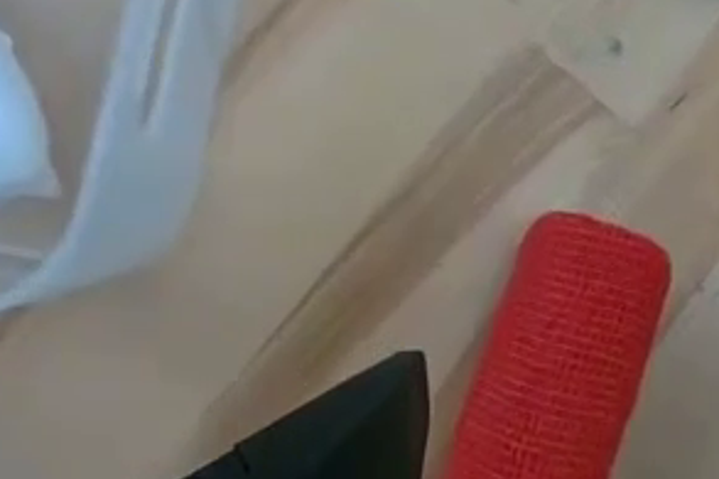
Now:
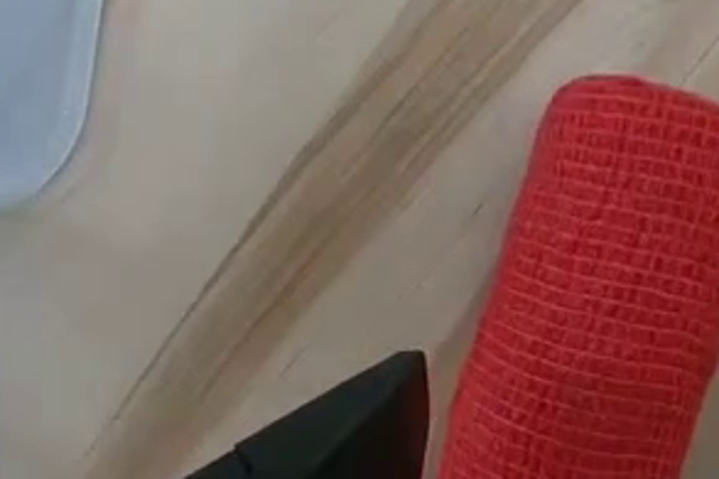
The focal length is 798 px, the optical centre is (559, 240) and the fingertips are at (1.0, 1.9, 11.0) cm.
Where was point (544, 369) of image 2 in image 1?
[524, 402]
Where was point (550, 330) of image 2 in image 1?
[531, 378]
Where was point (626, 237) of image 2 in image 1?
[583, 319]
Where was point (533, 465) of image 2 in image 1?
[515, 464]
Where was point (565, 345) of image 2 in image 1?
[540, 387]
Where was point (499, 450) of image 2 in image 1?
[491, 454]
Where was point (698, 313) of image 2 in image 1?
[625, 369]
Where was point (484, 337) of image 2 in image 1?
[484, 382]
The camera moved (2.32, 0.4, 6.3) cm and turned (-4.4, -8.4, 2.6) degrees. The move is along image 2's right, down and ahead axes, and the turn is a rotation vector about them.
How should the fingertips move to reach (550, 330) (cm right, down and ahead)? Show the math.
Same point in image 1: (531, 378)
Lens distortion: small
Without the rotation = (531, 378) rotated by (4.4, 8.4, -2.6) degrees = (653, 315)
Disparity in x = 653 - 550 = 103 px
Pixels from centre = 653 - 559 = 94 px
Depth = (focal length * move right - pixels from centre * move ahead) / disparity = (798 * 2.32 - 94 * 6.3) / 103 = (1851.36 - 592.2) / 103 = 1259.16 / 103 = 12.2 cm
Right of the camera = (x - centre x) * depth / focal length = (550 - 559) * 12.2 / 798 = -0.1 cm
Down from the camera = (y - centre y) * depth / focal length = (330 - 240) * 12.2 / 798 = 1.4 cm
From the fingertips = (right, down, depth) - fingertips = (-0.1, 1.4, 12.2) - (1.0, 1.9, 11.0) = (-1.1, -0.5, 1.2) cm
If I closed now, would that point be between the fingertips? maybe
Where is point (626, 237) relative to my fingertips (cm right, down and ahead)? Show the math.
Same point in image 1: (583, 319)
Lens distortion: small
Without the rotation = (583, 319) rotated by (4.4, 8.4, -2.6) degrees = (703, 254)
Disparity in x = 703 - 626 = 77 px
Pixels from centre = 703 - 559 = 144 px
Depth = (focal length * move right - pixels from centre * move ahead) / disparity = (798 * 2.32 - 144 * 6.3) / 77 = (1851.36 - 907.2) / 77 = 944.16 / 77 = 12.3 cm
Right of the camera = (x - centre x) * depth / focal length = (626 - 559) * 12.3 / 798 = 1.0 cm
Down from the camera = (y - centre y) * depth / focal length = (237 - 240) * 12.3 / 798 = 0.0 cm
From the fingertips = (right, down, depth) - fingertips = (1.0, 0.0, 12.3) - (1.0, 1.9, 11.0) = (0.0, -1.9, 1.3) cm
If I closed now, would that point be between the fingertips? no
